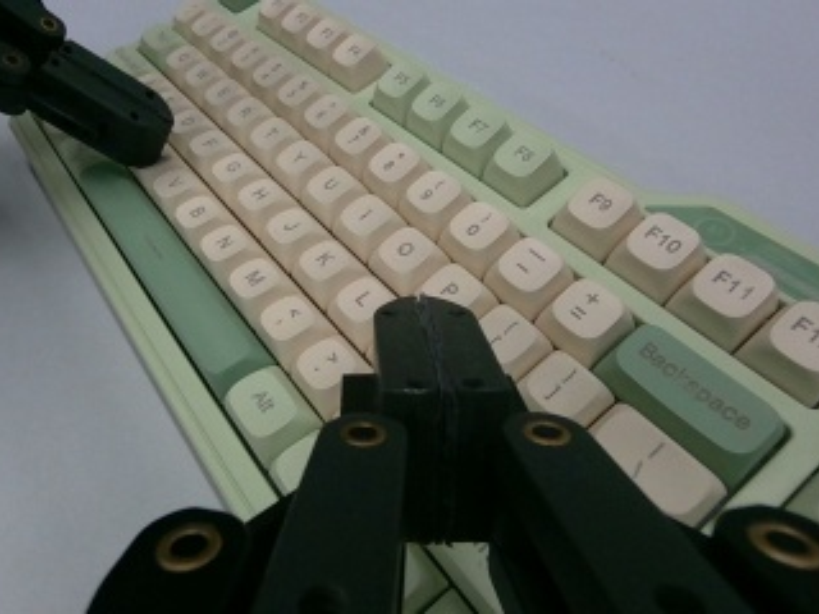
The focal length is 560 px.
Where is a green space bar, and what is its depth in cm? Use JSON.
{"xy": [226, 351], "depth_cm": 14.9}
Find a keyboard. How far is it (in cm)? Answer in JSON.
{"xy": [349, 188], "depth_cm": 17.4}
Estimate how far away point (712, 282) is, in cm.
13.0
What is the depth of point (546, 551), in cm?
5.6
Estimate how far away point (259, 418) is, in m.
0.136
